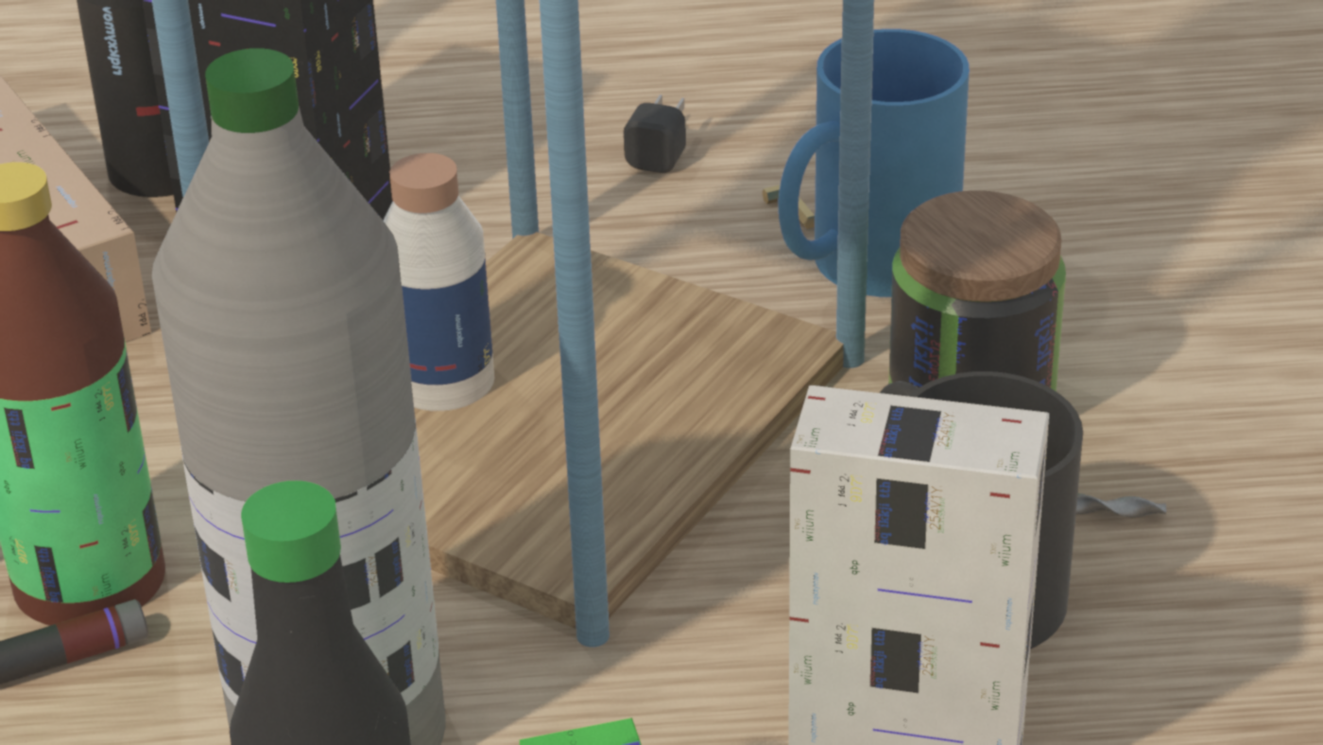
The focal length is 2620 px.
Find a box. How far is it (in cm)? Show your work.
Location: (912, 569)
Endpoints: (790, 564), (1035, 584)
Apparent span = √((1035 - 790)² + (584 - 564)²) = 246 px
Actual span ≈ 9.1 cm
Distance from the camera = focal length × actual span / apparent span = 2620 × 9.1 / 246 = 96.9 cm
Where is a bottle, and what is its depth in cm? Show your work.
Location: (441, 284)
Endpoints: (421, 154), (462, 406)
Apparent span = √((462 - 421)² + (406 - 154)²) = 255 px
Actual span ≈ 12.3 cm
Distance from the camera = focal length × actual span / apparent span = 2620 × 12.3 / 255 = 126.4 cm
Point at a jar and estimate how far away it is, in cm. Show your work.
Location: (976, 289)
Endpoints: (892, 286), (1063, 292)
Apparent span = √((1063 - 892)² + (292 - 286)²) = 171 px
Actual span ≈ 7.7 cm
Distance from the camera = focal length × actual span / apparent span = 2620 × 7.7 / 171 = 118.0 cm
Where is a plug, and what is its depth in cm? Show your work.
Location: (655, 136)
Endpoints: (654, 103), (654, 171)
Apparent span = 171 - 103 = 68 px
Actual span ≈ 3.6 cm
Distance from the camera = focal length × actual span / apparent span = 2620 × 3.6 / 68 = 138.7 cm
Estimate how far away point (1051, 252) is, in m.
1.170
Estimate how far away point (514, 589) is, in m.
1.132
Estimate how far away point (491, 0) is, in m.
1.574
